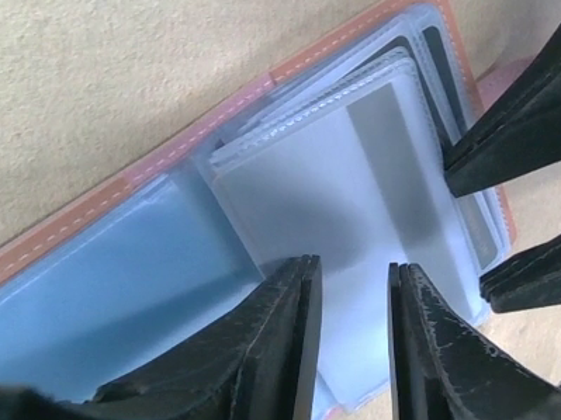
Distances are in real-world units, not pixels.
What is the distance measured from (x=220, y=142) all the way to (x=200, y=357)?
72mm

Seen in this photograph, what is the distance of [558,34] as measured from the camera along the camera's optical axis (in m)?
0.13

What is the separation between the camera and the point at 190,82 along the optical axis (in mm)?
143

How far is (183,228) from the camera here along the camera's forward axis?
5.97 inches

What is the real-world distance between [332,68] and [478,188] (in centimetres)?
5.4

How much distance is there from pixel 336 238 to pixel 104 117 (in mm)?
61

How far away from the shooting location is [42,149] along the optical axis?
0.13 meters

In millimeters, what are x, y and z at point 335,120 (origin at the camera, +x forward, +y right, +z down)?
(141, 13, -21)

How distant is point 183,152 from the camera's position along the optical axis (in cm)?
14.8

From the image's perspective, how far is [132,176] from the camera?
0.474 feet

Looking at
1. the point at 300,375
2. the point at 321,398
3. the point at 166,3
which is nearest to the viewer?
the point at 300,375

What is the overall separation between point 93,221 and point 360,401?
0.311 ft

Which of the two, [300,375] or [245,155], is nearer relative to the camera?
[300,375]

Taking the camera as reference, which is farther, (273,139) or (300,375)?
(273,139)

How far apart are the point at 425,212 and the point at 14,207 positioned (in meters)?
0.10

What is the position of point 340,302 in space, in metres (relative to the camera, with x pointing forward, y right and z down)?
(0.163, 0.017, 0.025)

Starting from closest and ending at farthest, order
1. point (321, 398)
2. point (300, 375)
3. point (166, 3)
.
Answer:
1. point (300, 375)
2. point (166, 3)
3. point (321, 398)

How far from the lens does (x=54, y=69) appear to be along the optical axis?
5.10 inches

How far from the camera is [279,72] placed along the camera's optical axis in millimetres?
153

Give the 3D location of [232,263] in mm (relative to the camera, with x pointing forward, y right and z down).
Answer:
(158, -11, 13)

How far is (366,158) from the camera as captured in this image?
0.15m

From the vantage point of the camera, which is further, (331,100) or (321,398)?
(321,398)

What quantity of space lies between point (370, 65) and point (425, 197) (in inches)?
1.52
